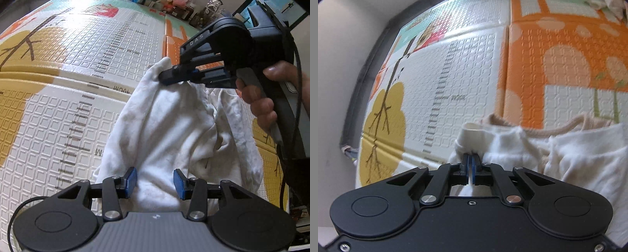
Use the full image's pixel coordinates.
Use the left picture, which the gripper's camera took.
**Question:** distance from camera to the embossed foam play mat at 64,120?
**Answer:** 161 mm

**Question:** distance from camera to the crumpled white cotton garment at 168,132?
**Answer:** 171 mm

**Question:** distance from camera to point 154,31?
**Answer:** 348 mm

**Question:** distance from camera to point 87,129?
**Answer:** 171 mm

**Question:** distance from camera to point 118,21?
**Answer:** 308 mm

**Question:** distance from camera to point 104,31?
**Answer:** 263 mm

